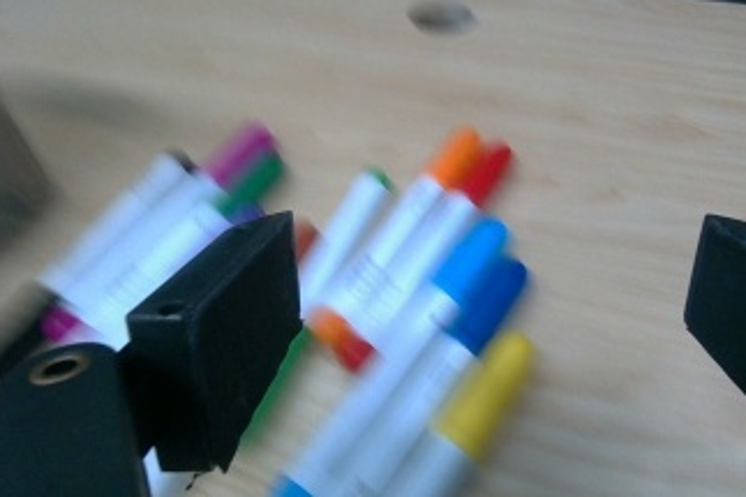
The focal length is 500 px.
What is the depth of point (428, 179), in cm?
23.7
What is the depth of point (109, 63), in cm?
34.3
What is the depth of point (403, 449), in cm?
15.5
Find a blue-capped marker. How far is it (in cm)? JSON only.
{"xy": [442, 299], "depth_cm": 19.1}
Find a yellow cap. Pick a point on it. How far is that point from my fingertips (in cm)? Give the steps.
Where the fingertips would meet: at (482, 248), depth ≈ 11.2 cm
Yellow cap: at (470, 421), depth ≈ 15.9 cm
Ahead = object depth − fingertip depth = 15.9 − 11.2 = 4.7 cm
Right of the fingertips ≈ 0.0 cm
Down from the fingertips ≈ 5.8 cm
Distance = √(ahead² + right² + down²) = √(4.7² + 0.0² + 5.8²) = 7.5 cm
